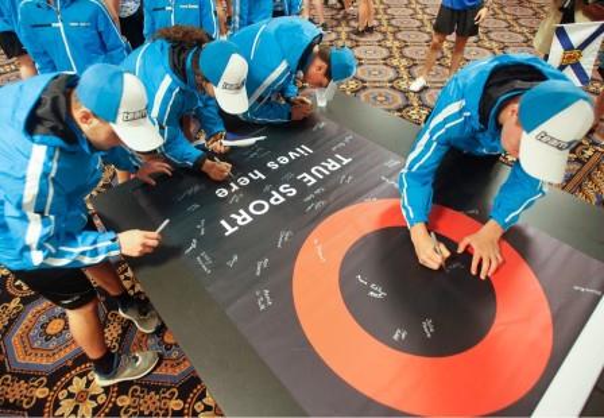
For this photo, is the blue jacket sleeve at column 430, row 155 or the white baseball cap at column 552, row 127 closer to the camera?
white baseball cap
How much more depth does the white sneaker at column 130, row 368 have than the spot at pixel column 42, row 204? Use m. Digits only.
0.55
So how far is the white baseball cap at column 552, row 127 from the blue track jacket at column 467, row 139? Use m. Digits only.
0.48
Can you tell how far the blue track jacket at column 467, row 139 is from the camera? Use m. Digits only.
1.67
